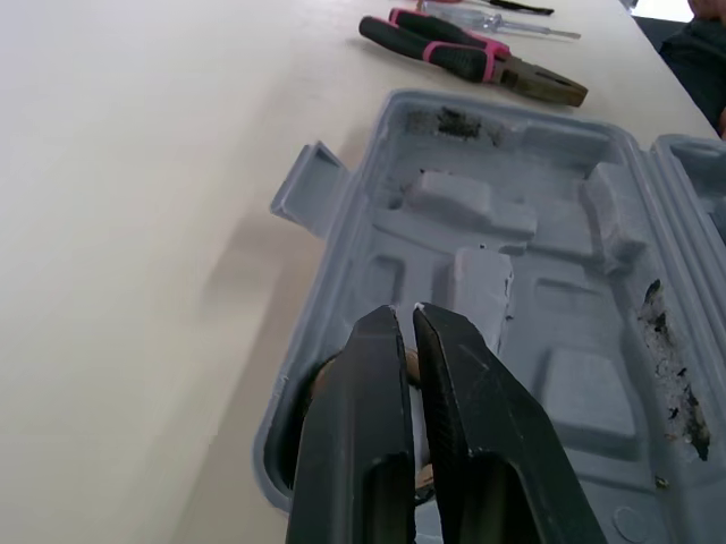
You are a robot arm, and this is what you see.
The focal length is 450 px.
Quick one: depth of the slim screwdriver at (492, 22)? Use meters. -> 0.34 m.
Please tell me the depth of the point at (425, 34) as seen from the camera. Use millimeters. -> 311 mm.
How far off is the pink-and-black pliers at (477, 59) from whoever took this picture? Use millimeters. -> 271 mm.
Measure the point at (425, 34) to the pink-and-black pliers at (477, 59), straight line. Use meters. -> 0.06 m.
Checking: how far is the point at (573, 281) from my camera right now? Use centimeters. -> 17 cm.
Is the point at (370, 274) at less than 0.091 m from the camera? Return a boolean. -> False
